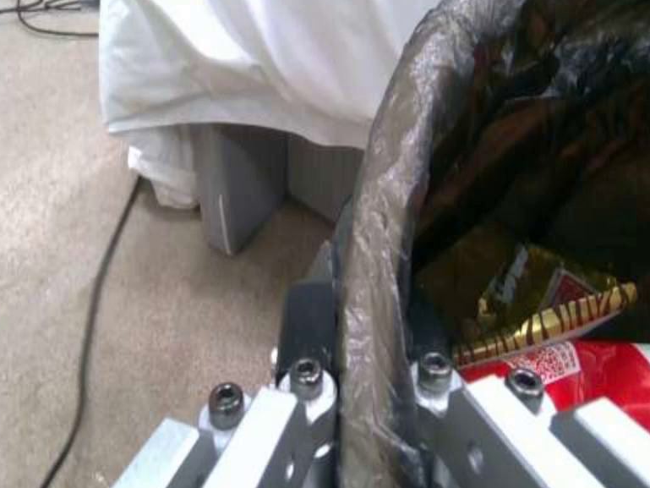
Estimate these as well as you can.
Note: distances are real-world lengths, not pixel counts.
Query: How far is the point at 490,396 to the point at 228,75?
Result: roughly 24.7 centimeters
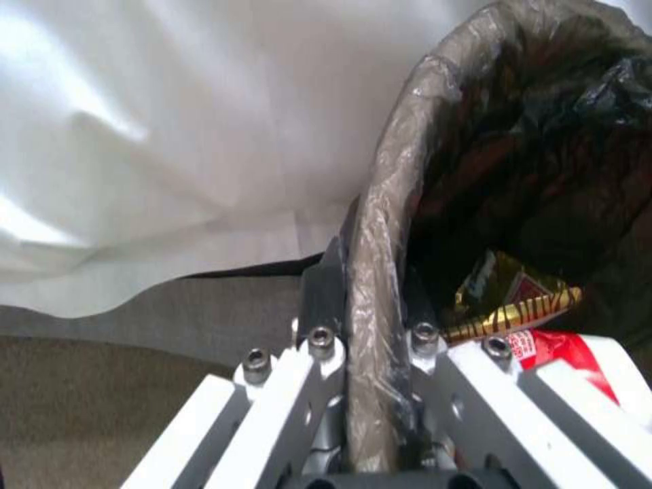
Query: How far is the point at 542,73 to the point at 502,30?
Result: roughly 3.0 centimeters
